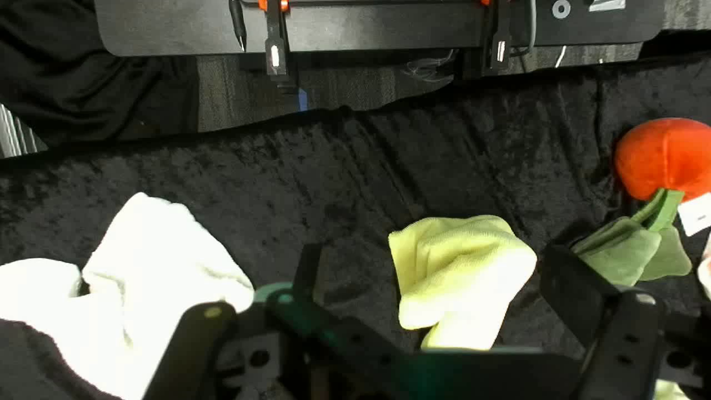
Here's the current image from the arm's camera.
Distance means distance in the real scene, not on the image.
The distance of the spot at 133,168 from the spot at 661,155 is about 46 cm.
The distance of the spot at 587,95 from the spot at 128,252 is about 45 cm.
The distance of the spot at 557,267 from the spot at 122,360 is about 38 cm.
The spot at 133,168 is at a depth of 38 cm.
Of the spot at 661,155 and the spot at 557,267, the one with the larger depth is the spot at 661,155.
